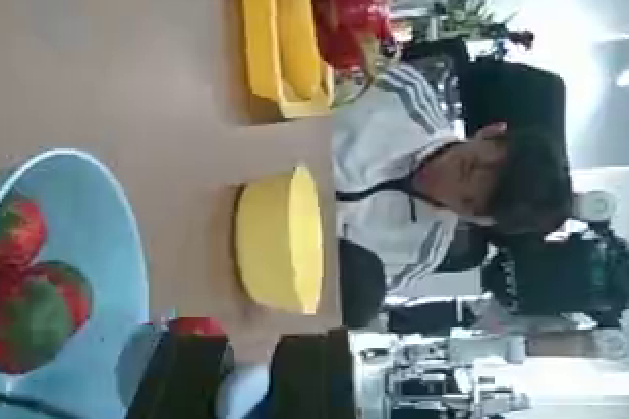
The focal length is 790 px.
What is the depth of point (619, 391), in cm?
630.8
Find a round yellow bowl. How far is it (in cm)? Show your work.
Pixel: (279, 214)
Edge pixels: (278, 175), (278, 308)
Apparent size = 308 − 175 = 133 px
True size ≈ 10.0 cm
Distance = focal length × true size ÷ apparent size = 790 × 10.0 ÷ 133 = 59.4 cm
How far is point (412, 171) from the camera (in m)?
1.484
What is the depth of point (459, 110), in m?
1.630
